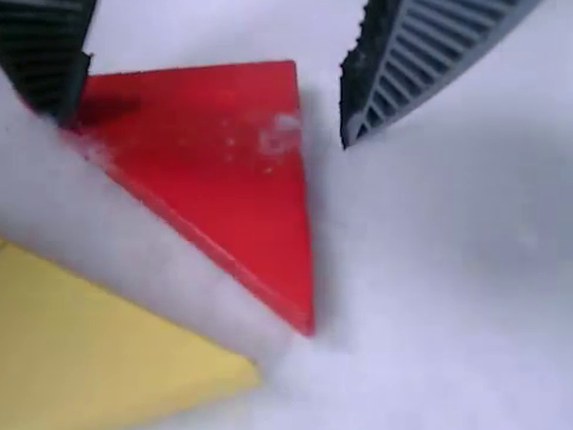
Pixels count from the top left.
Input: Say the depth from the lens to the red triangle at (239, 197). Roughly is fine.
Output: 4 in
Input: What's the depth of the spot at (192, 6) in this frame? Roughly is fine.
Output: 6 in
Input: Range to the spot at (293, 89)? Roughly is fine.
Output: 5 in
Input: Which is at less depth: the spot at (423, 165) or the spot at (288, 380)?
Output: The spot at (288, 380)
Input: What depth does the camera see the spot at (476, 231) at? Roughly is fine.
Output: 4 in
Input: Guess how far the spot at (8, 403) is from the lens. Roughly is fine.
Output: 4 in
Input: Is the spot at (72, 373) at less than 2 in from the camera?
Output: Nope
